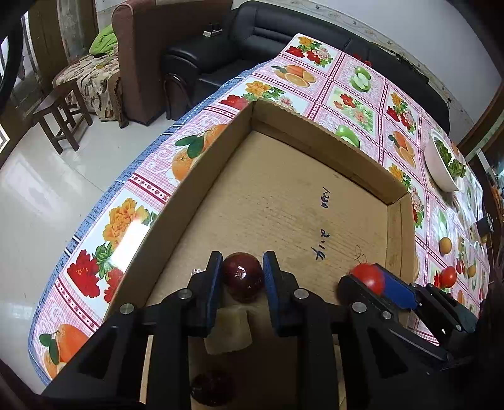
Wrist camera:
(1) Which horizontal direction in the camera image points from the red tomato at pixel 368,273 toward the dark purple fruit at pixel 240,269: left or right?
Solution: Left.
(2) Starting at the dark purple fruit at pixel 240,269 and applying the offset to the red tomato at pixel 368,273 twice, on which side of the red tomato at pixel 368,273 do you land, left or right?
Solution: Right.
